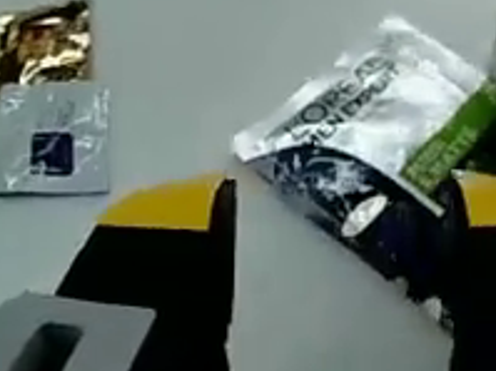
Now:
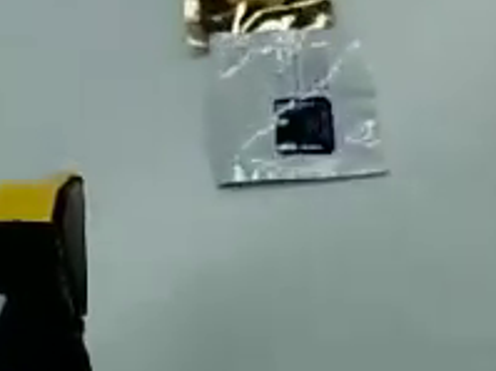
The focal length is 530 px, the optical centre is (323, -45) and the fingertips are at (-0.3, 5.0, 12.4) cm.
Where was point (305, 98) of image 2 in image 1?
[54, 133]
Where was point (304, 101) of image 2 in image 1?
[53, 135]
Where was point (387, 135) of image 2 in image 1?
[112, 163]
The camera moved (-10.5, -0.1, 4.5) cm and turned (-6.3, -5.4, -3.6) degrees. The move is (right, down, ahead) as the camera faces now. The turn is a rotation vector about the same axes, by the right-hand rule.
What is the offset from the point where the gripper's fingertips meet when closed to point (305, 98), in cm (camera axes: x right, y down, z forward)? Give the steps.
In image 1: (54, 133)
Lens distortion: too large to triangulate
Estimated depth ≈ 19.5 cm
Right of the camera = (x − centre x) × depth ÷ focal length = (305 − 323) × 19.5 ÷ 530 = -0.7 cm
Down from the camera = (y − centre y) × depth ÷ focal length = (98 − (-45)) × 19.5 ÷ 530 = 5.3 cm
From the fingertips = (right, down, depth) − fingertips = (-0.7, 5.3, 19.5) − (-0.3, 5.0, 12.4) = (-0.4, 0.3, 7.1) cm
Between the fingers? no
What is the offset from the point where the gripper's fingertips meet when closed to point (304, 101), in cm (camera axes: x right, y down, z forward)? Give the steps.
In image 1: (53, 135)
Lens distortion: too large to triangulate
Estimated depth ≈ 19.4 cm
Right of the camera ≈ -0.7 cm
Down from the camera ≈ 5.5 cm
From the fingertips = (right, down, depth) − fingertips = (-0.7, 5.5, 19.4) − (-0.3, 5.0, 12.4) = (-0.4, 0.5, 7.0) cm
Between the fingers? no
